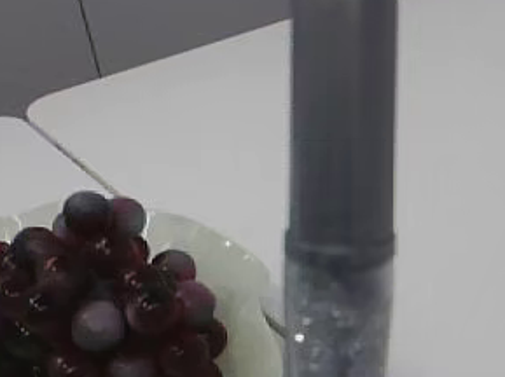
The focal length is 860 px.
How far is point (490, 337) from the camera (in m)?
0.394
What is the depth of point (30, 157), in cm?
59.5
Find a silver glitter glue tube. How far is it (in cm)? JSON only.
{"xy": [343, 44], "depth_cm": 8.9}
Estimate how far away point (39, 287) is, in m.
0.308
